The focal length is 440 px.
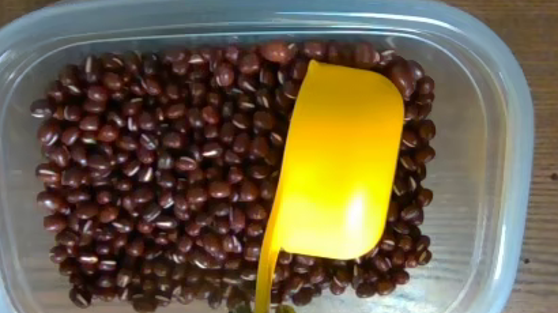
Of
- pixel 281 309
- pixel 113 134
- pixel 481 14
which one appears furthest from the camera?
pixel 481 14

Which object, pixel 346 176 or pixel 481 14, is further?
pixel 481 14

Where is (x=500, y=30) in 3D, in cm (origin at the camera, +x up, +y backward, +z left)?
(5.4, -19.2, -9.5)

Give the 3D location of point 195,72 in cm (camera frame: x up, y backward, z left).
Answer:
(2.8, -14.6, 2.8)

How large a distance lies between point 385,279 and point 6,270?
12.6 cm

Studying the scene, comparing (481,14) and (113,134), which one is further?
(481,14)

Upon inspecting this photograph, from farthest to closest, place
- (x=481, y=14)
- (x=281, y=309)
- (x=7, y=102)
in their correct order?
(x=481, y=14), (x=7, y=102), (x=281, y=309)

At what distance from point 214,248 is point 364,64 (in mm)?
80

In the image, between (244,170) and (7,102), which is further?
(244,170)

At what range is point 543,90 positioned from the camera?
0.654 feet

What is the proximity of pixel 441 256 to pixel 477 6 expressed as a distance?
0.376 ft

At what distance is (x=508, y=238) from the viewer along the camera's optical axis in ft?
0.436

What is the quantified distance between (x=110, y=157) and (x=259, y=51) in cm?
6.1

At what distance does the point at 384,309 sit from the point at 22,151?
0.177 meters

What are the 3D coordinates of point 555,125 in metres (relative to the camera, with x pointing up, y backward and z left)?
(0.014, -0.204, -0.126)

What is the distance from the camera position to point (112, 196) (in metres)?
0.153

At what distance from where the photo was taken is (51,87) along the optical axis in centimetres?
13.6

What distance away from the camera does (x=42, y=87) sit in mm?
135

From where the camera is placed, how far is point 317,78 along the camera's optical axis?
0.452 feet

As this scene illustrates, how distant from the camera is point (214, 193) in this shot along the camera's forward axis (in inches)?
5.87

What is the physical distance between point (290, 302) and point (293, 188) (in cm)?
5.8

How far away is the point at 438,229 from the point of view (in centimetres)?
21.0

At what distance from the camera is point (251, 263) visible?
15.6 centimetres
